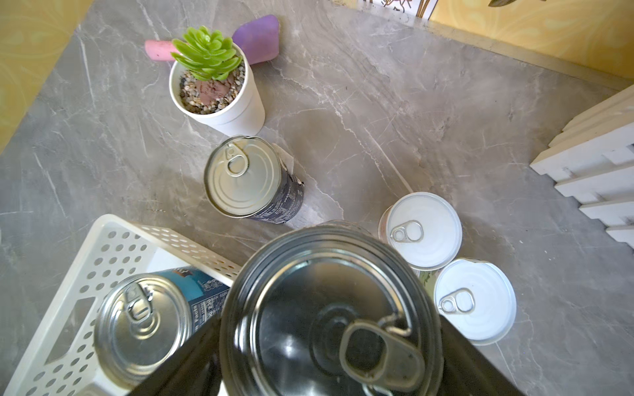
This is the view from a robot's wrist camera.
The distance from the camera to the point at (573, 86) exceeds that to the point at (125, 345) by 12 centimetres.
The point at (361, 275) and the point at (287, 182) differ in depth, and the closer of them is the point at (361, 275).
The camera's distance to the point at (464, 299) comes out to 22 centimetres.
The point at (449, 223) and the point at (361, 275) sit about 19 centimetres from each other.
The straight-line distance between the point at (125, 345) and the point at (201, 45) is 27 centimetres.
From where the picture was taken, the point at (201, 45) is about 22 centimetres away.
In this image, the depth of the point at (449, 223) is roughly 23 centimetres.
